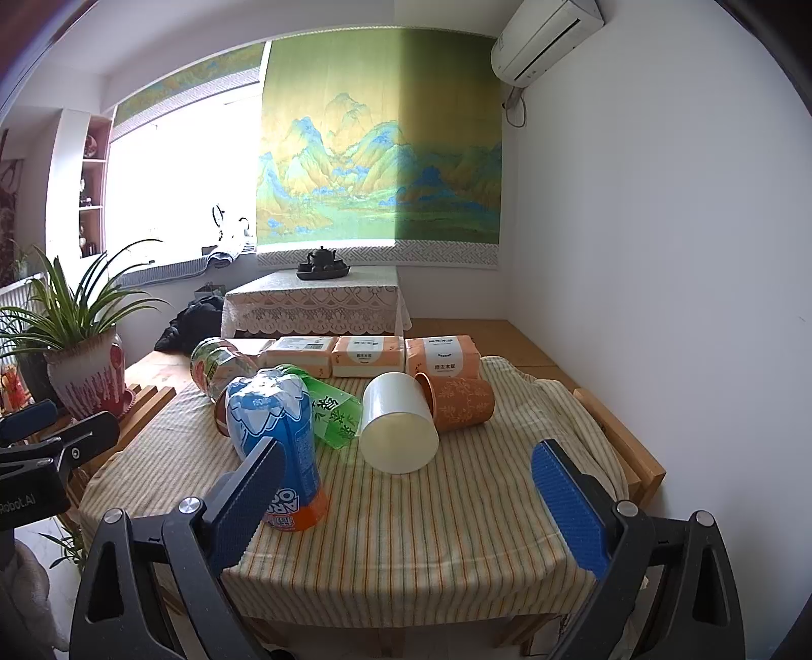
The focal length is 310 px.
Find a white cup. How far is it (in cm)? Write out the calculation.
Pixel: (398, 424)
Edge pixels: (358, 435), (431, 412)
Size in pixels = sqrt((431 - 358)^2 + (435 - 412)^2) = 77 px
Real size: about 7.0 cm
Depth = focal length * real size / size in pixels = 310 * 7.0 / 77 = 28.2 cm
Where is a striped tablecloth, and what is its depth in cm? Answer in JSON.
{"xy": [457, 508], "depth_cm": 25.3}
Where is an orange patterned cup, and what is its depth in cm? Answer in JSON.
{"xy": [459, 403], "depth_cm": 33.7}
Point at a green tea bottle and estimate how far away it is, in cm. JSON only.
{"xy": [332, 414], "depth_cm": 30.4}
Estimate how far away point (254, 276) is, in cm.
172.4
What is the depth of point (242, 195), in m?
2.107
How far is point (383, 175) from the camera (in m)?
1.580
